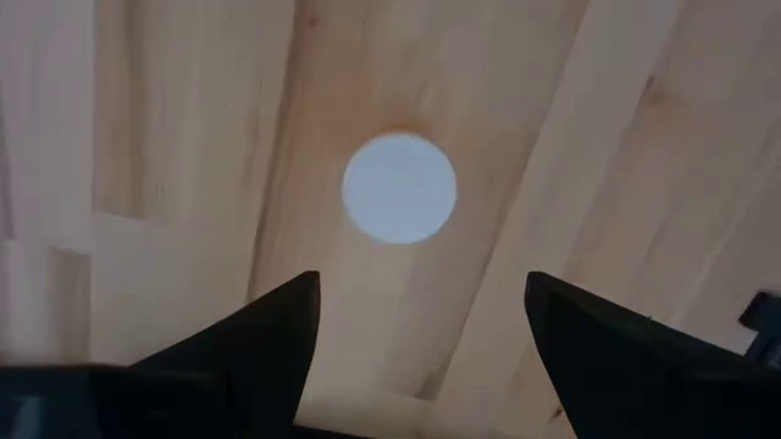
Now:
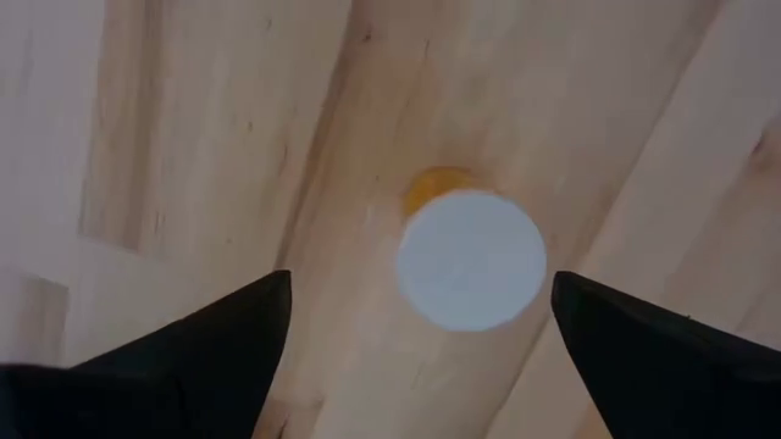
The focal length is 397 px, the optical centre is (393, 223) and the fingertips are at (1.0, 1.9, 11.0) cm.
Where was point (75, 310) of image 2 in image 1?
[95, 274]
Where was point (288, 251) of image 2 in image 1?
[268, 211]
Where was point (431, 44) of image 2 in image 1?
[366, 25]
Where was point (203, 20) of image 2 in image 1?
[176, 20]
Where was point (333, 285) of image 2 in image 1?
[309, 236]
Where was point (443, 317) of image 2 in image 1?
[390, 234]
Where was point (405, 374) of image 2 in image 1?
[379, 306]
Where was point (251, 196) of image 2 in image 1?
[233, 167]
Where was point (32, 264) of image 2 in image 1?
[55, 236]
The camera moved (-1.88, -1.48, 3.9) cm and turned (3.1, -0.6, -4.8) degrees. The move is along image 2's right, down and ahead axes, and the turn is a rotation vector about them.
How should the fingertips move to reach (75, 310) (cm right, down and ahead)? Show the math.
Match in image 1: (95, 274)
Lens distortion: small
Without the rotation = (95, 274) rotated by (-3.1, 0.6, 4.8) degrees = (95, 270)
Parallax in y = 270 − 310 = -40 px
Pixels from centre = 270 − 223 = 47 px
Depth = (focal length × move down − pixels from centre × move ahead) / parallax = (397 × (-1.48) − 47 × 3.9) / (-40) = (-587.56 − 183.3) / (-40) = -770.86 / (-40) = 19.3 cm
Right of the camera ≈ -15.7 cm
Down from the camera ≈ 4.3 cm
From the fingertips = (right, down, depth) − fingertips = (-15.7, 4.3, 19.3) − (1.0, 1.9, 11.0) = (-16.7, 2.4, 8.3) cm
Between the fingers? no
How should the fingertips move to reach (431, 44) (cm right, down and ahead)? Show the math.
Match in image 1: (366, 25)
Lens distortion: small
Without the rotation = (366, 25) rotated by (-3.1, 0.6, 4.8) degrees = (386, 50)
Parallax in x = 386 − 431 = -45 px
Pixels from centre = 386 − 393 = -7 px
Depth = (focal length × move right − pixels from centre × move ahead) / parallax = (397 × (-1.88) − (-7) × 3.9) / (-45) = (-746.36 − (-27.3)) / (-45) = -719.06 / (-45) = 16.0 cm
Right of the camera = (x − centre x) × depth / focal length = (431 − 393) × 16.0 / 397 = 1.5 cm
Down from the camera = (y − centre y) × depth / focal length = (44 − 223) × 16.0 / 397 = -7.2 cm
From the fingertips = (right, down, depth) − fingertips = (1.5, -7.2, 16.0) − (1.0, 1.9, 11.0) = (0.5, -9.1, 5.0) cm
Between the fingers? no
